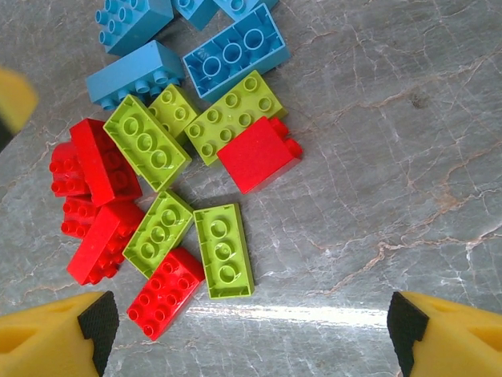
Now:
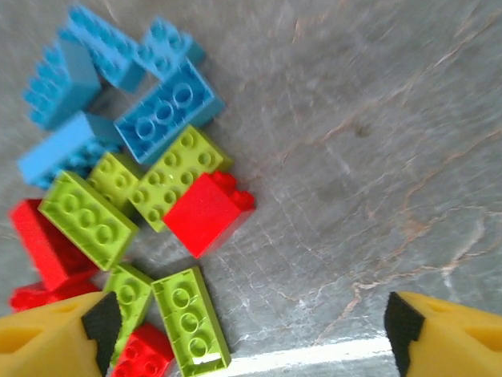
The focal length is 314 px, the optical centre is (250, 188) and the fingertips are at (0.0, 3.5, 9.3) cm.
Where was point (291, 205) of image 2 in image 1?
[336, 162]
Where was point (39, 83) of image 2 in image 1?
[115, 5]
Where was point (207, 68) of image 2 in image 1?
[278, 16]
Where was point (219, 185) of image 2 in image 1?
[276, 131]
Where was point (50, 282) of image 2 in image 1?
[96, 199]
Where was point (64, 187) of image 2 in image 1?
[128, 110]
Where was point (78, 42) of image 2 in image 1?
out of view
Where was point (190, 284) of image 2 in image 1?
[229, 218]
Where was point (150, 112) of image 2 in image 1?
[218, 51]
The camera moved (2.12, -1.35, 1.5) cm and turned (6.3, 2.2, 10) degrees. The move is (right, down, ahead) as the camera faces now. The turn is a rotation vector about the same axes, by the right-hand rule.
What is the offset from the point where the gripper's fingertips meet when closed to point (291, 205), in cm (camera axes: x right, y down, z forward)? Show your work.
Same point in image 1: (336, 162)
Lens distortion: small
Corrected for the turn = (336, 162) rotated by (-6.3, -2.2, -10) degrees = (320, 183)
Shift in x = 320 - 291 = 29 px
Pixels from centre = 320 - 250 = 70 px
Depth = (focal length · move right - pixels from centre · move ahead) / shift = (314 · 2.12 - 70 · 1.5) / 29 = (665.68 - 105) / 29 = 560.68 / 29 = 19.3 cm
Right of the camera = (x - centre x) · depth / focal length = (291 - 250) · 19.3 / 314 = 2.5 cm
Down from the camera = (y - centre y) · depth / focal length = (205 - 188) · 19.3 / 314 = 1.0 cm
Offset = (right, down, depth) - fingertips = (2.5, 1.0, 19.3) - (0.0, 3.5, 9.3) = (2.5, -2.5, 10.0) cm
Is that point where the fingertips would close? no
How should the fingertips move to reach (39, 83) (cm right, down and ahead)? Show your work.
Same point in image 1: (115, 5)
Lens distortion: small
Corrected for the turn = (115, 5) rotated by (-6.3, -2.2, -10) degrees = (82, 71)
Shift in x = 82 - 39 = 43 px
Pixels from centre = 82 - 250 = -168 px
Depth = (focal length · move right - pixels from centre · move ahead) / shift = (314 · 2.12 - (-168) · 1.5) / 43 = (665.68 - (-252)) / 43 = 917.68 / 43 = 21.3 cm
Right of the camera ≈ -14.5 cm
Down from the camera ≈ -7.2 cm
Offset = (right, down, depth) - fingertips = (-14.5, -7.2, 21.3) - (0.0, 3.5, 9.3) = (-14.5, -10.7, 12.0) cm
Is that point where the fingertips would close? no
